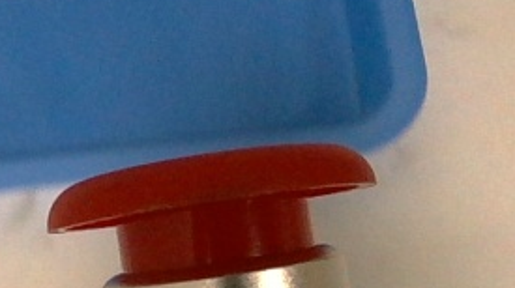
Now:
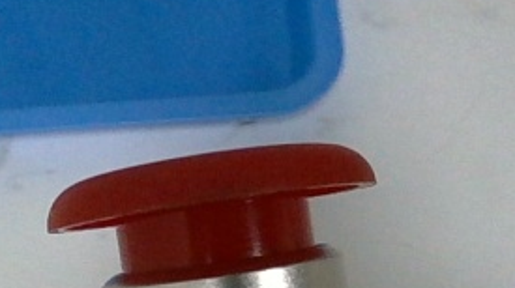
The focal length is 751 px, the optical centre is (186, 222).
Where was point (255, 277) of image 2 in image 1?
moved
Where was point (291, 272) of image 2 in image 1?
moved
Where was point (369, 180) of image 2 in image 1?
moved
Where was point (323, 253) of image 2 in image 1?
on the gripper
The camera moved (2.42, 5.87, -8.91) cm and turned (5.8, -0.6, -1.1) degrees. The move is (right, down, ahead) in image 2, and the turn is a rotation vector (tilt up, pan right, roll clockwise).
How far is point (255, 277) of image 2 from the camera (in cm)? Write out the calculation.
Same point in image 1: it moved, so can't triangulate
Depth: about 7.8 cm
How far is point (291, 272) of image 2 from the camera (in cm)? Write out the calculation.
Same point in image 1: it moved, so can't triangulate
Depth: about 7.9 cm
